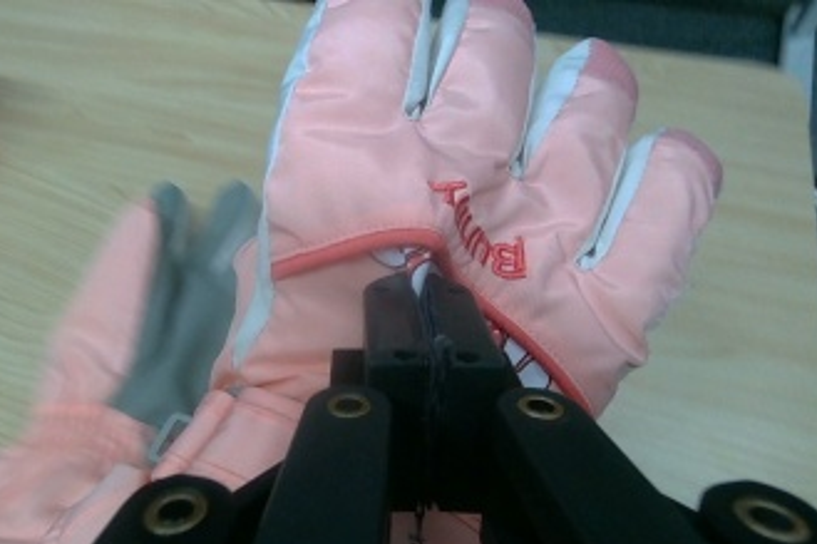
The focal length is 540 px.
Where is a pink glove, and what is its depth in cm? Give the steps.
Pixel: (470, 170)
Opposite edges: (264, 214), (643, 340)
Apparent span = sqrt((643 - 264)^2 + (340 - 214)^2) = 399 px
True span ≈ 9.4 cm
Depth = focal length * true span / apparent span = 540 * 9.4 / 399 = 12.7 cm
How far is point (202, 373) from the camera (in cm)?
23.7
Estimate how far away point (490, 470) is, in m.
0.079
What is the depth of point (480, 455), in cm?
8.0
